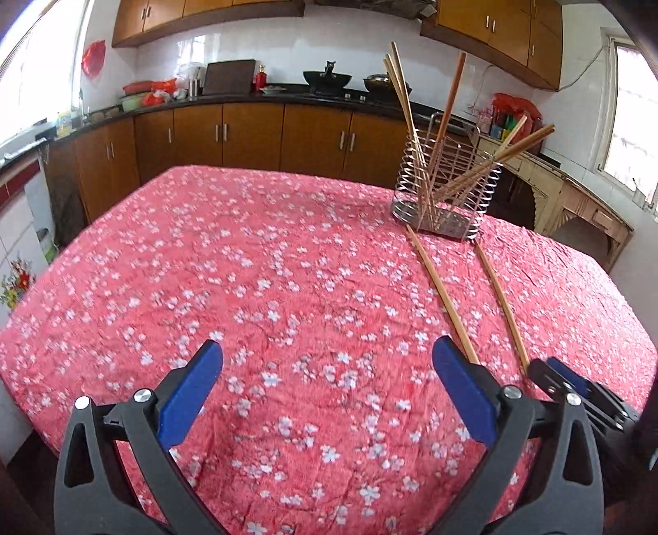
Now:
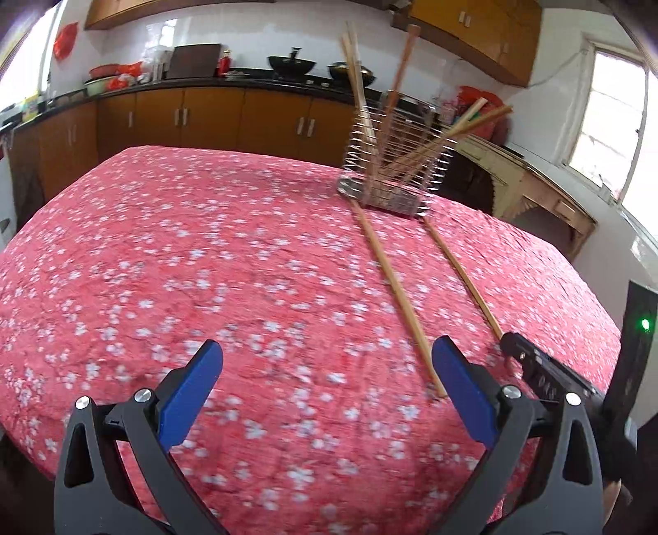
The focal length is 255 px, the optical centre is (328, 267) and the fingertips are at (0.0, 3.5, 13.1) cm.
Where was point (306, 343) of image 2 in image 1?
[374, 373]
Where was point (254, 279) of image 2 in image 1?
[323, 311]
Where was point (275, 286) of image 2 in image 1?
[343, 318]
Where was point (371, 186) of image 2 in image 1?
[424, 210]
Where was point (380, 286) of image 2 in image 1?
[438, 315]
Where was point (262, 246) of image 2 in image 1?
[327, 276]
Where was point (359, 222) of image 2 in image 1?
[415, 248]
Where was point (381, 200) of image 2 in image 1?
[433, 224]
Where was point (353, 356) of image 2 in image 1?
[417, 383]
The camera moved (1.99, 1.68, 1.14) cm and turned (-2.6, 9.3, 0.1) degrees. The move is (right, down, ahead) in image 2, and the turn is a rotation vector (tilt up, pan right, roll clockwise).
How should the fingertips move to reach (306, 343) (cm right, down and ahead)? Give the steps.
In image 1: (374, 373)
Lens distortion: too large to triangulate
Depth ≈ 15.9 cm
Right of the camera ≈ -1.4 cm
Down from the camera ≈ 4.9 cm
Offset = (right, down, depth) - fingertips = (-1.4, 4.9, 15.9) - (0.0, 3.5, 13.1) = (-1.4, 1.4, 2.8) cm
Is that point where the fingertips would close? no
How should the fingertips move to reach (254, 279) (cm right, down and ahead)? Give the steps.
In image 1: (323, 311)
Lens distortion: too large to triangulate
Depth ≈ 19.1 cm
Right of the camera ≈ -5.7 cm
Down from the camera ≈ 0.9 cm
Offset = (right, down, depth) - fingertips = (-5.7, 0.9, 19.1) - (0.0, 3.5, 13.1) = (-5.7, -2.6, 6.0) cm
Is that point where the fingertips would close? no
